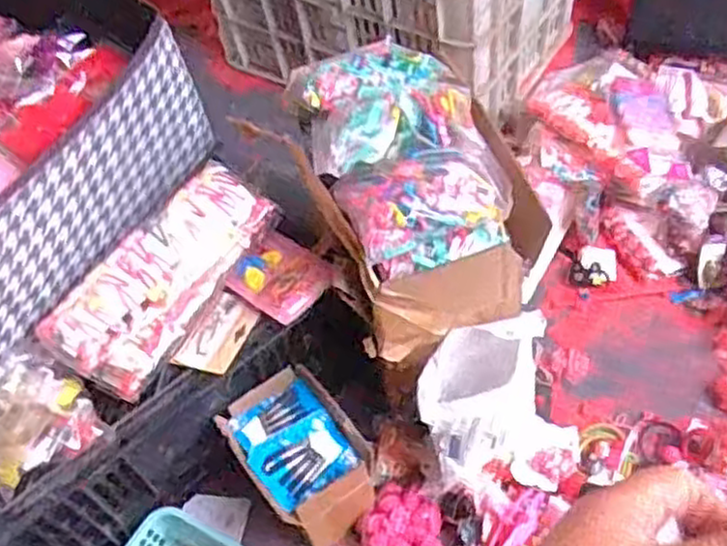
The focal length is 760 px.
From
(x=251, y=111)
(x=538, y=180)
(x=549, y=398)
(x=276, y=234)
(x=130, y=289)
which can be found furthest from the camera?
(x=251, y=111)

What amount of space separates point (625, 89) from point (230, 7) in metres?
0.596

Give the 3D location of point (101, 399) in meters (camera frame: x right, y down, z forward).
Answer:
(-0.236, 0.114, 0.704)

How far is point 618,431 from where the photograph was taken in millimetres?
813

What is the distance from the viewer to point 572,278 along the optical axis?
94.2cm

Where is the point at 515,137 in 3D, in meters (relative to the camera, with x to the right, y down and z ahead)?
(0.212, -0.188, 1.047)

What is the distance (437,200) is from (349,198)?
3.23 inches

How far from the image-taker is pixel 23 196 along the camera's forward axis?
0.627 metres

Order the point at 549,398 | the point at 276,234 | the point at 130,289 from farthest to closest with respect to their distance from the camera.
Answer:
the point at 549,398 → the point at 276,234 → the point at 130,289

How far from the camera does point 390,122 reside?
66.9 centimetres

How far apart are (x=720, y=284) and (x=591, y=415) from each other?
232mm

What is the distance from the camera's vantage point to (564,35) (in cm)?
120.0

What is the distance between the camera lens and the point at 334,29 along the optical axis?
42.63 inches

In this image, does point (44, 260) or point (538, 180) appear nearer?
point (44, 260)

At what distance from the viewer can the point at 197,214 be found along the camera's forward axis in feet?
2.371

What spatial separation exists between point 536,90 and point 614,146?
0.254 meters

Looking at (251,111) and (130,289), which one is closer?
(130,289)

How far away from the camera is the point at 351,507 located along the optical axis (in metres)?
0.783

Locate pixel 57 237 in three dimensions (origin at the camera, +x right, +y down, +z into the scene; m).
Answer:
(-0.268, -0.031, 0.686)

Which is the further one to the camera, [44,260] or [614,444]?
[614,444]

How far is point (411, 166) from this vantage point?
2.230 ft

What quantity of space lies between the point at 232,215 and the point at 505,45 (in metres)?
0.507

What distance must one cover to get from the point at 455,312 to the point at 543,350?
22.0 centimetres
